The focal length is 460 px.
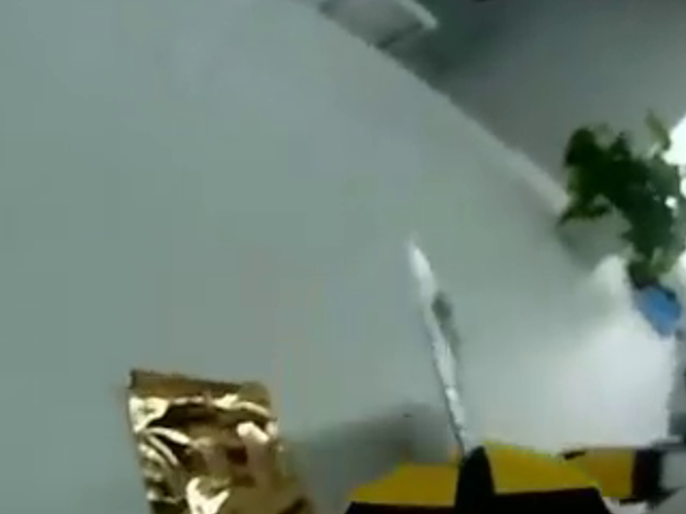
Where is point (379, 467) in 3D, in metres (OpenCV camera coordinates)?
(0.012, 0.096, 0.193)

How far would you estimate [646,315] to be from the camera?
96.7 cm

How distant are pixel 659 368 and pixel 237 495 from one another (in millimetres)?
818

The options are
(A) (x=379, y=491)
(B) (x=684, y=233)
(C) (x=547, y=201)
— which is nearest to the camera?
(A) (x=379, y=491)

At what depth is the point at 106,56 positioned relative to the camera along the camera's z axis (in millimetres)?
277

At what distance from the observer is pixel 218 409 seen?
0.17 metres

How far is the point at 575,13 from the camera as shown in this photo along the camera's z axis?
2.36 meters

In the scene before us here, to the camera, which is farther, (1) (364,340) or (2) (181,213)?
(1) (364,340)

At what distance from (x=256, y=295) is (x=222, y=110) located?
6.92 inches

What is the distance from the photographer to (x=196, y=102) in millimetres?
320

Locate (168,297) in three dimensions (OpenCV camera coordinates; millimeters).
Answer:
(-79, 18, 193)

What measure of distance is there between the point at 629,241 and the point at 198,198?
872 millimetres

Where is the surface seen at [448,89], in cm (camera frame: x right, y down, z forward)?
(70.2, -117.7, 298.6)

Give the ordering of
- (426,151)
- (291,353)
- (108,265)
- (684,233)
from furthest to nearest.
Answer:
1. (684,233)
2. (426,151)
3. (291,353)
4. (108,265)

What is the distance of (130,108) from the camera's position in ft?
0.86

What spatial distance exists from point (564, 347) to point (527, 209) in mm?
477

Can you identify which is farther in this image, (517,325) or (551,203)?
(551,203)

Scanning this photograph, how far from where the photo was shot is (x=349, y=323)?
0.26 metres

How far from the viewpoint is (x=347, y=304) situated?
0.894 ft

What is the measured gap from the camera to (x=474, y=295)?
39.4cm

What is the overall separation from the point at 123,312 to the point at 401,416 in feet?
0.48

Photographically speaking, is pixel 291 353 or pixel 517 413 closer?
pixel 291 353

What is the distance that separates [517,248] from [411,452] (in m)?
0.45
